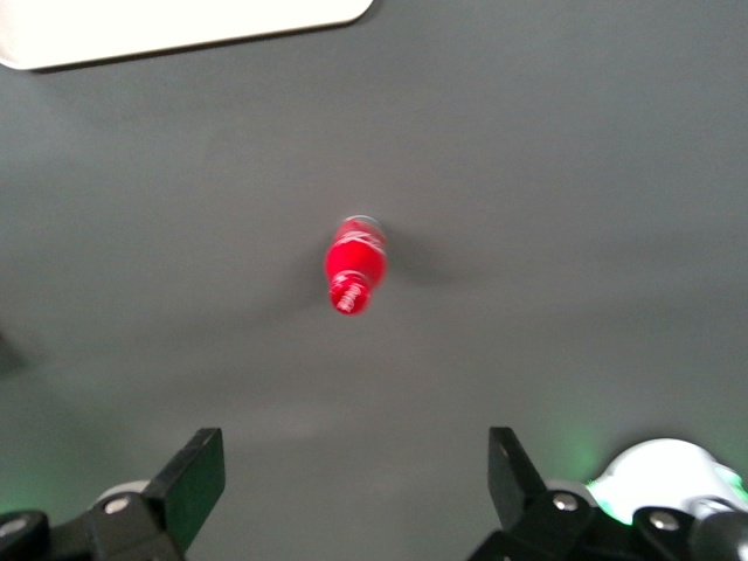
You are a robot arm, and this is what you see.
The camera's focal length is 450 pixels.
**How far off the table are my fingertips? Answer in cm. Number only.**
36.4

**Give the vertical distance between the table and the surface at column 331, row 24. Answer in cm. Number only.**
0.0

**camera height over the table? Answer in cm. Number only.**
49.4

